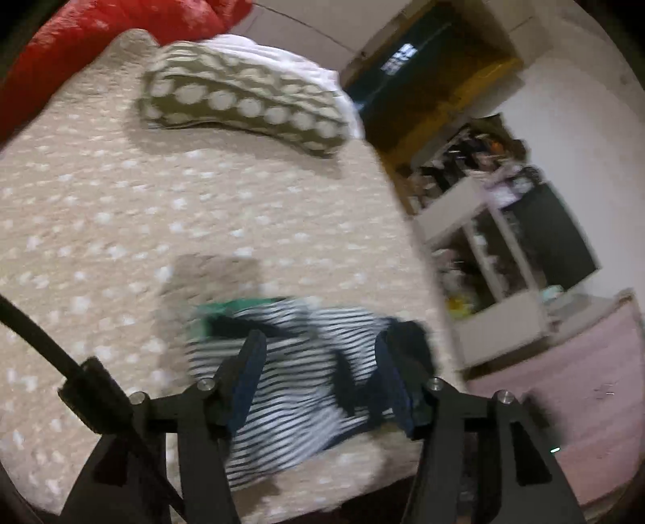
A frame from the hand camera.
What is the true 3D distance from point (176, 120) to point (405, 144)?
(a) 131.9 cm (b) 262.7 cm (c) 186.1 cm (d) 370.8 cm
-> (b) 262.7 cm
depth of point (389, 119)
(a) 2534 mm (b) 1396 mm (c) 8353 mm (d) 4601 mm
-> (a) 2534 mm
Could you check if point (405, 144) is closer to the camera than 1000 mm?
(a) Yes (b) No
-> (b) No
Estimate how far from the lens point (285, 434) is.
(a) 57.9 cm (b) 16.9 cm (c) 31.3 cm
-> (b) 16.9 cm
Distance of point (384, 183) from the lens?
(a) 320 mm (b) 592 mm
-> (b) 592 mm
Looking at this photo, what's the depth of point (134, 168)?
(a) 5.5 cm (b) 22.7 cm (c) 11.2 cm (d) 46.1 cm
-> (b) 22.7 cm
